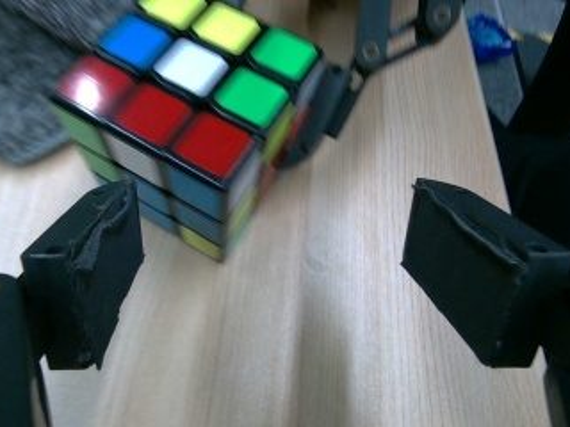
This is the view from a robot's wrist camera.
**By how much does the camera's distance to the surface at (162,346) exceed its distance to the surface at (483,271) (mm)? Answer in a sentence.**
The depth of the surface at (162,346) exceeds that of the surface at (483,271) by 48 mm.

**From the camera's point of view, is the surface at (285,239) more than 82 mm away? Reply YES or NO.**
YES.

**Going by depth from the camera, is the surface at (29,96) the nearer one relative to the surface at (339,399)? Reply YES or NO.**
NO.

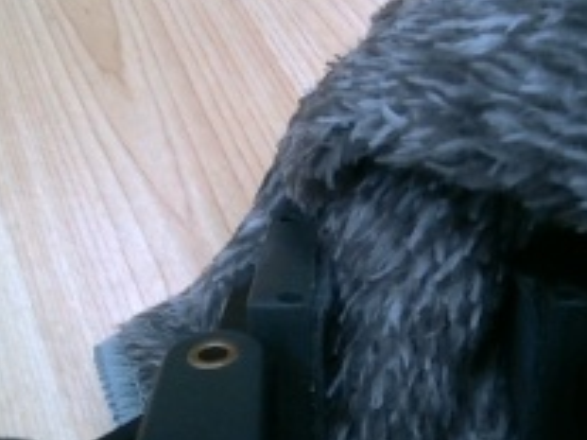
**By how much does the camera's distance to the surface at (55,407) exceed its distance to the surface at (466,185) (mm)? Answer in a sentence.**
The depth of the surface at (55,407) exceeds that of the surface at (466,185) by 64 mm.

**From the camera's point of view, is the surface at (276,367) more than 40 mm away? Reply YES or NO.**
YES.

